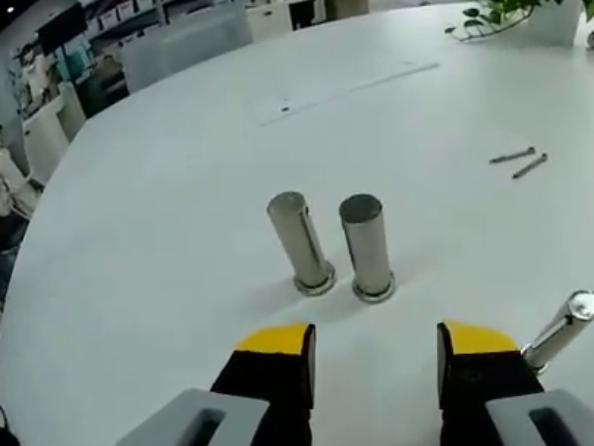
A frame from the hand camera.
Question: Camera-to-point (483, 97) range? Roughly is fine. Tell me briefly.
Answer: Looks like 31 cm.

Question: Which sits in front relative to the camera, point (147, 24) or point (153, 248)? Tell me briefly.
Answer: I'd say point (153, 248).

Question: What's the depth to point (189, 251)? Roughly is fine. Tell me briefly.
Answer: It's about 24 cm away.

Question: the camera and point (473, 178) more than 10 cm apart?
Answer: Yes.

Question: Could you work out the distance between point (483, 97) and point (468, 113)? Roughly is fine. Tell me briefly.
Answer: About 5 cm apart.

